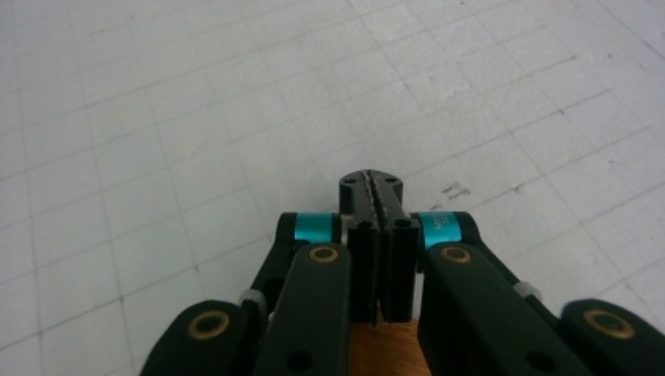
Prompt: Is the point at 363,135 less than 5.5 cm out from the lens?
Response: nope

Prompt: depth of the point at 243,212
Response: 11.5 cm

Prompt: How far is the point at 105,74 from me, looking through this camera?
Response: 14.0 cm

